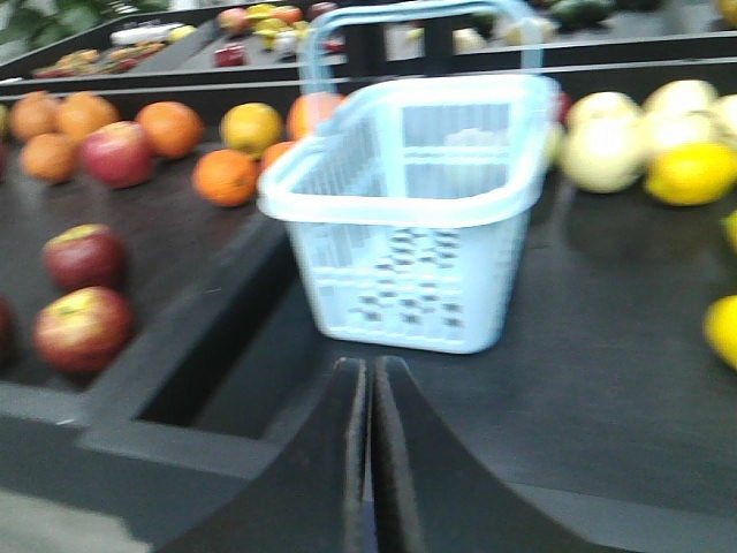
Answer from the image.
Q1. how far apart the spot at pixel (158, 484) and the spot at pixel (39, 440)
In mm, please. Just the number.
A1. 104

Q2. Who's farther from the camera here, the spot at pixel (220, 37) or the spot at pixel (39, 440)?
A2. spot at pixel (220, 37)

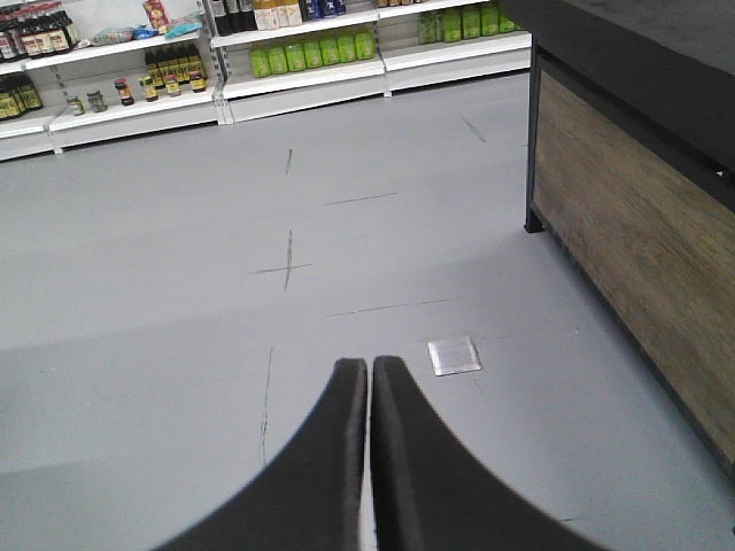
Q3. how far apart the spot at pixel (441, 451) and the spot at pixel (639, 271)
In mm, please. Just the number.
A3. 1209

